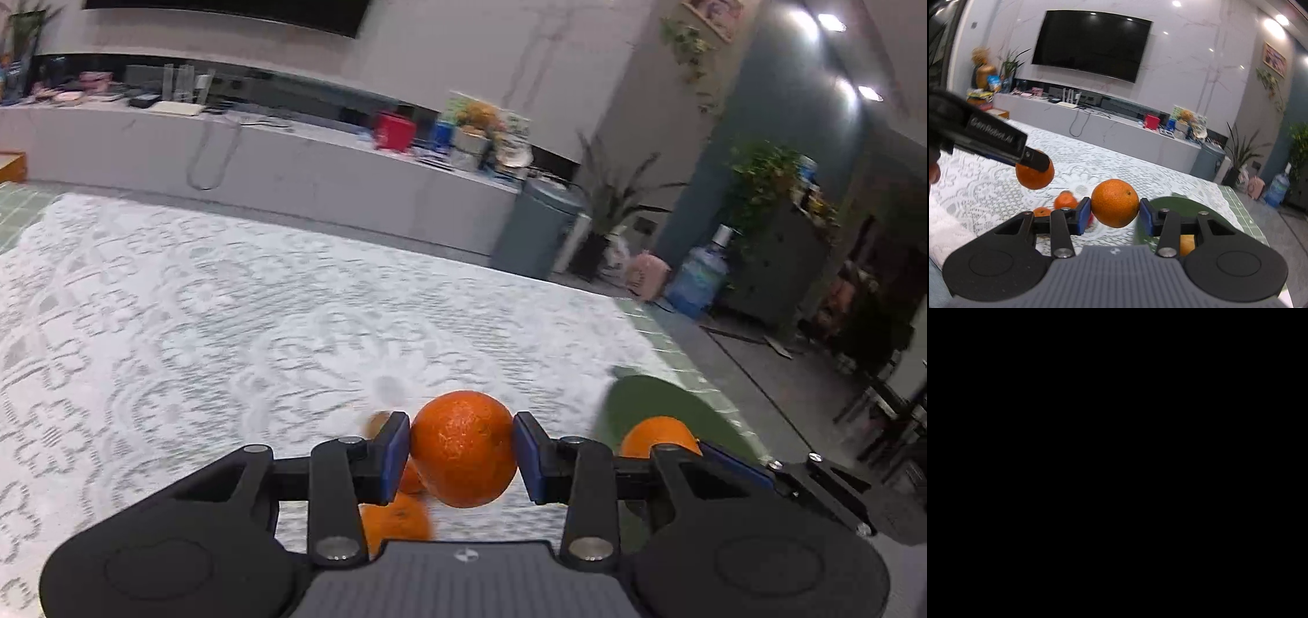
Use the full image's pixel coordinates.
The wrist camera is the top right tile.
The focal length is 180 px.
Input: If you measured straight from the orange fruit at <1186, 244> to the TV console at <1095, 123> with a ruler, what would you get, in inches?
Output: About 59.8 inches.
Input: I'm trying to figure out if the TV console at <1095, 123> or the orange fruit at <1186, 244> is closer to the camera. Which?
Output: The orange fruit.
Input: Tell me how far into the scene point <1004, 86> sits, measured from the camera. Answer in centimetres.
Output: About 172.6 centimetres.
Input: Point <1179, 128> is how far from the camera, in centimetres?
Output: About 169.1 centimetres.
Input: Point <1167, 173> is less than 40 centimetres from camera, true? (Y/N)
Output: N.
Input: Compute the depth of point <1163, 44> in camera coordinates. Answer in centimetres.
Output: About 148.4 centimetres.
